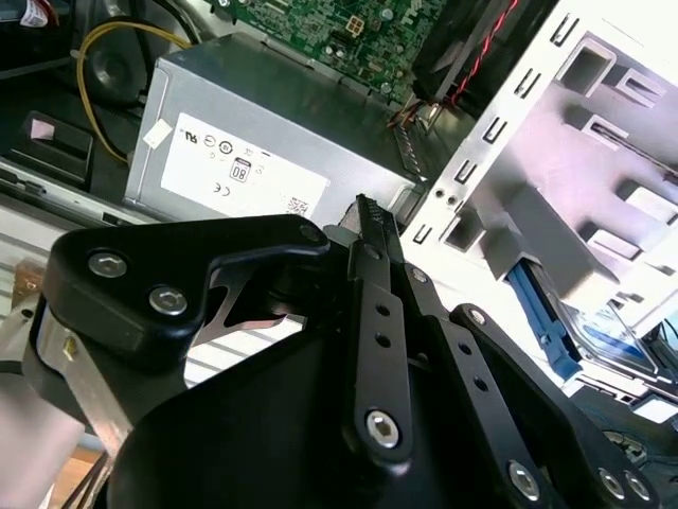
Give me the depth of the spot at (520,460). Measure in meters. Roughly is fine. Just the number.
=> 0.07
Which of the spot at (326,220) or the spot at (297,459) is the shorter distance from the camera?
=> spot at (297,459)
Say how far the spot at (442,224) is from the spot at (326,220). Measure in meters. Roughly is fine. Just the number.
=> 0.06
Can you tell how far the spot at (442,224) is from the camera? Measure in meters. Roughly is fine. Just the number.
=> 0.21
